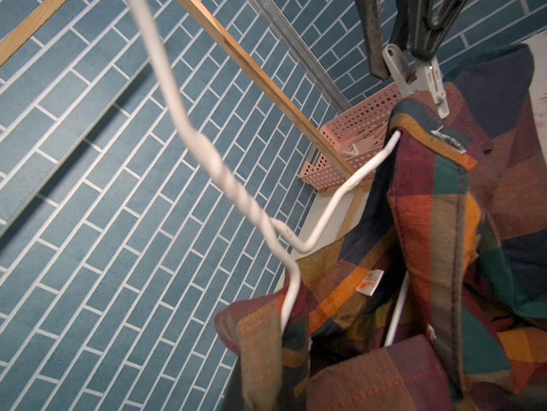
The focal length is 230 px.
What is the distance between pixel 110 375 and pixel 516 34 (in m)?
1.013

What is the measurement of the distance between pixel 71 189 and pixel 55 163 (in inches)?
1.96

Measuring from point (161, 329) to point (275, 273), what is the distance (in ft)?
0.985

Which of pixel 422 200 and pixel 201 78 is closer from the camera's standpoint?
pixel 422 200

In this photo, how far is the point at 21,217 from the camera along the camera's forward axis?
0.369 m

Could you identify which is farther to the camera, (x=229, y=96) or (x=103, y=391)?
(x=229, y=96)

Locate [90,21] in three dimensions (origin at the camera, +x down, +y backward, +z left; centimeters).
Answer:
(-34.3, -45.6, 36.6)

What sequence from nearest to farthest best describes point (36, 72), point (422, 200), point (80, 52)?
1. point (422, 200)
2. point (36, 72)
3. point (80, 52)

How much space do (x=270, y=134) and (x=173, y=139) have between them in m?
0.265

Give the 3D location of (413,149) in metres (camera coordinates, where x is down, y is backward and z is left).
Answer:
(-0.025, -0.120, -0.069)

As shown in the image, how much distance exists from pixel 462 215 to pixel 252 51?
69.4cm

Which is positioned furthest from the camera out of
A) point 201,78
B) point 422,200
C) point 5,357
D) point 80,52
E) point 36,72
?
point 201,78

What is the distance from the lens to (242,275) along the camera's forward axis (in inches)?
22.59

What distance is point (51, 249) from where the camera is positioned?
38.5 cm

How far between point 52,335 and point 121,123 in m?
0.396

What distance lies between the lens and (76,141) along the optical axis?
0.421 meters

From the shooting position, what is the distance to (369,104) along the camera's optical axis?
0.646m

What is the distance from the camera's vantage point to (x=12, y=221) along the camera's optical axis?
0.362 m

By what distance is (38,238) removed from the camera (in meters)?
0.378

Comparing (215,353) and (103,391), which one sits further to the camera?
(215,353)

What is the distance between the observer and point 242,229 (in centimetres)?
58.6

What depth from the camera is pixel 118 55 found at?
47.7 centimetres

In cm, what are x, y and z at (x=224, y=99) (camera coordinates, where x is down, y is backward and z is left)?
(-25.2, -59.8, 13.0)
